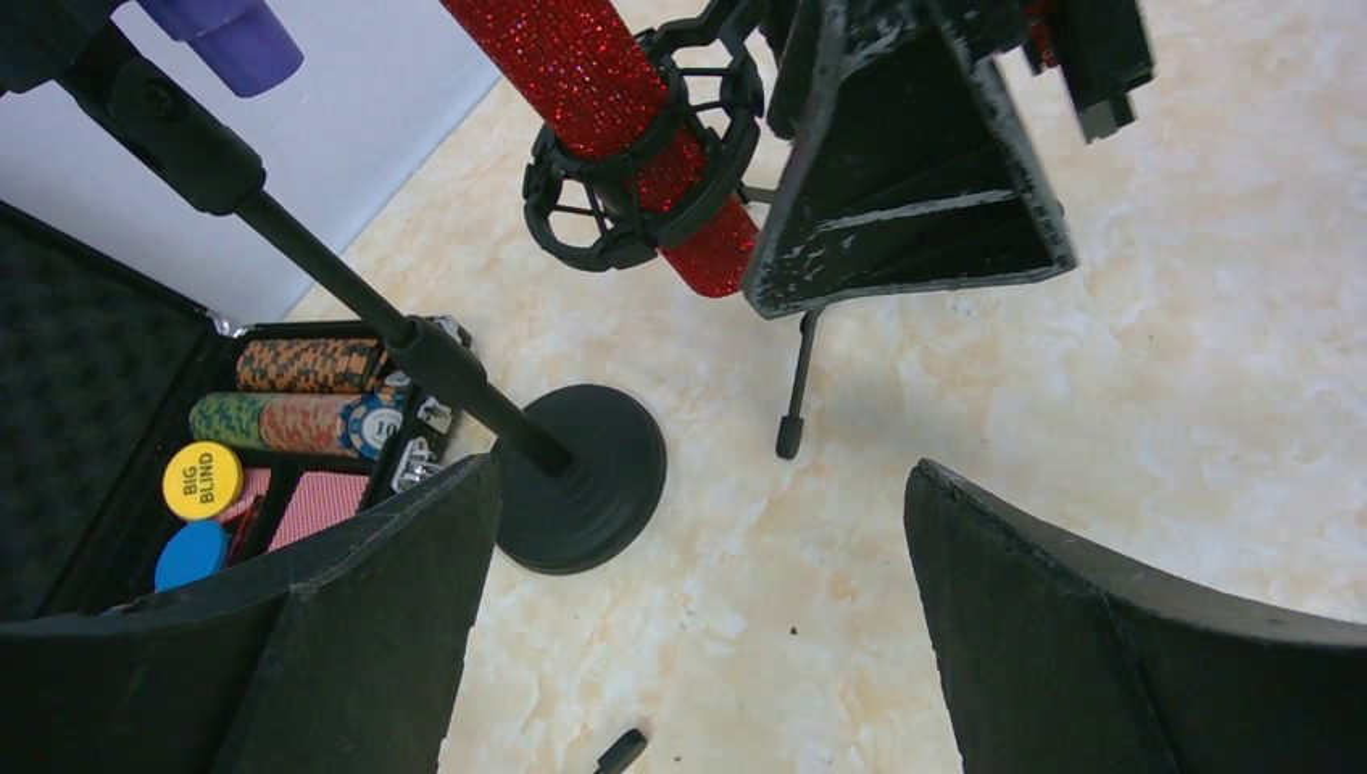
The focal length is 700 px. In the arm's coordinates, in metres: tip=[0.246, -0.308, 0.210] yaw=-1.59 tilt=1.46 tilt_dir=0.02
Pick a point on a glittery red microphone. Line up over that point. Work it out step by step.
Glittery red microphone: at (561, 47)
Going straight down, the gripper lands at: (847, 663)
Error right in the image ≈ -0.027 m
Error up in the image ≈ 0.124 m
Image right, in the arm's axes = (cos(yaw), sin(yaw)) = (cos(-1.59), sin(-1.59)) = (-0.019, -1.000)
Image up, in the arm's axes = (-sin(yaw), cos(yaw)) = (1.000, -0.019)
Move = error right · image right + error up · image up = -0.027 · (-0.019, -1.000) + 0.124 · (1.000, -0.019) = (0.125, 0.025) m
Target = tip + move = (0.246, -0.308) + (0.125, 0.025) = (0.371, -0.283) m
Distance to move = √(0.125² + 0.025²) = 0.127 m
Lined up already (within 0.02 m)? 0.127 ≥ 0.02, so no
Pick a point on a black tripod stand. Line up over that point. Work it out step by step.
Black tripod stand: at (581, 444)
Going straight down, the gripper lands at: (847, 663)
Error right in the image ≈ -0.128 m
Error up in the image ≈ 0.120 m
Image right, in the arm's axes = (cos(yaw), sin(yaw)) = (cos(-1.59), sin(-1.59)) = (-0.019, -1.000)
Image up, in the arm's axes = (-sin(yaw), cos(yaw)) = (1.000, -0.019)
Move = error right · image right + error up · image up = -0.128 · (-0.019, -1.000) + 0.120 · (1.000, -0.019) = (0.122, 0.126) m
Target = tip + move = (0.246, -0.308) + (0.122, 0.126) = (0.368, -0.182) m
Distance to move = √(0.122² + 0.126²) = 0.175 m
Lined up already (within 0.02 m)? 0.175 ≥ 0.02, so no
